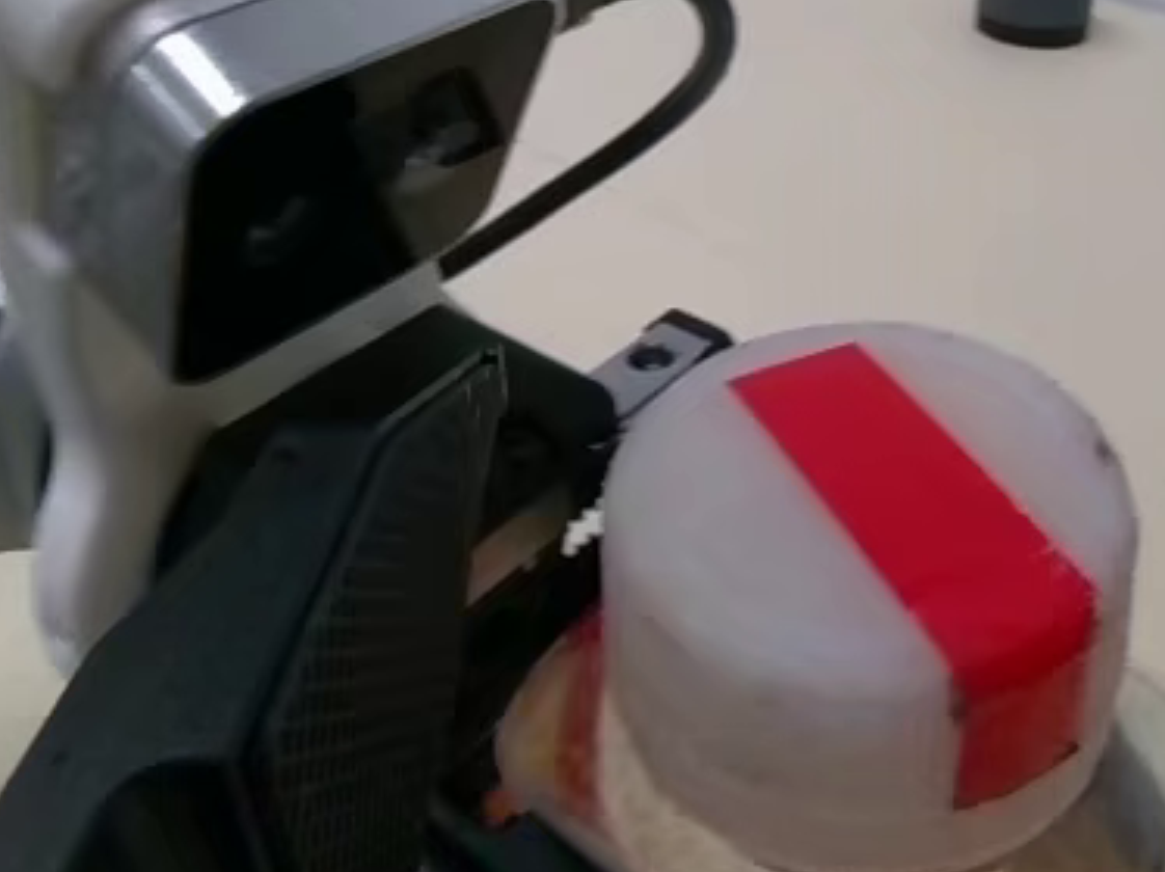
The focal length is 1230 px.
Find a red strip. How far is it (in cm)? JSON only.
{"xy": [1007, 608], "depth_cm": 8.4}
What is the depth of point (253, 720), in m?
0.060
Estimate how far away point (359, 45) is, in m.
0.105
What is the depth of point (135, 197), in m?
0.101
